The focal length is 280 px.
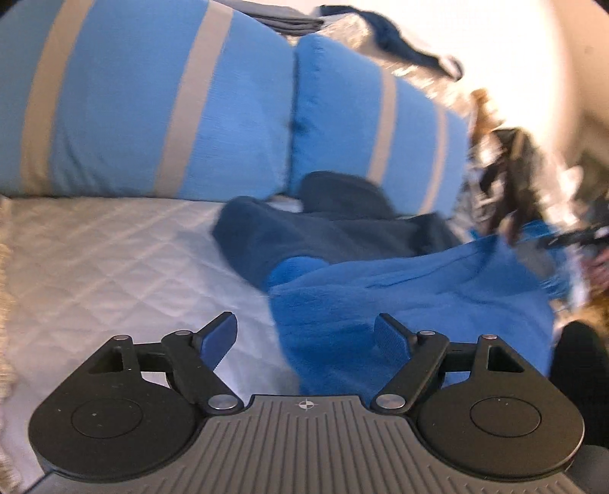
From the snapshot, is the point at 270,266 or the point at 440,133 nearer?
the point at 270,266

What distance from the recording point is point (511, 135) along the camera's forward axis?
964 mm

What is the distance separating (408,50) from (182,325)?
0.729 metres

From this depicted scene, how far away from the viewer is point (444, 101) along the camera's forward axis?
720 millimetres

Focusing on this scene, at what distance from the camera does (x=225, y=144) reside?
0.342 metres

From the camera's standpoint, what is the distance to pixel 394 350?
0.339ft

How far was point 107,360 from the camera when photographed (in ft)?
0.232

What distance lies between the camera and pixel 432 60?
57.2 centimetres

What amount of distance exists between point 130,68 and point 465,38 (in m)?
1.277

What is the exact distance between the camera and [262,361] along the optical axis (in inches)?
7.95

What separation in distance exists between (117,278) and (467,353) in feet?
0.880

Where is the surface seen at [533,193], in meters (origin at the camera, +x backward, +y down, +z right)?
(-0.711, -0.201, 0.787)

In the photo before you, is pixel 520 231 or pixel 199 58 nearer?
pixel 199 58

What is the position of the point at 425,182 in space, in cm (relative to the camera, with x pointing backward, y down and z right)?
(-62.1, -16.7, 29.2)

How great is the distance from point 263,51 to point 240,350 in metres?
0.399

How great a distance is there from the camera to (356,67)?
0.438 meters

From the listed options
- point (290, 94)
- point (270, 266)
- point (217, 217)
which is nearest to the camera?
point (270, 266)

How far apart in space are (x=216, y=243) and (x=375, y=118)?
0.380 meters

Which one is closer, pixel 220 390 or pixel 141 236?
pixel 220 390

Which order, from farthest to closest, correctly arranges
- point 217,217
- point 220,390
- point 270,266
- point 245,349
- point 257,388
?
1. point 217,217
2. point 270,266
3. point 245,349
4. point 257,388
5. point 220,390

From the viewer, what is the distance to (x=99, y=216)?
0.268 meters

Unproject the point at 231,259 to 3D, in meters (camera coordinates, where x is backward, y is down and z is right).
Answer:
(-0.293, 0.008, -0.078)

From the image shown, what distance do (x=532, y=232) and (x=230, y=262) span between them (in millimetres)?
889
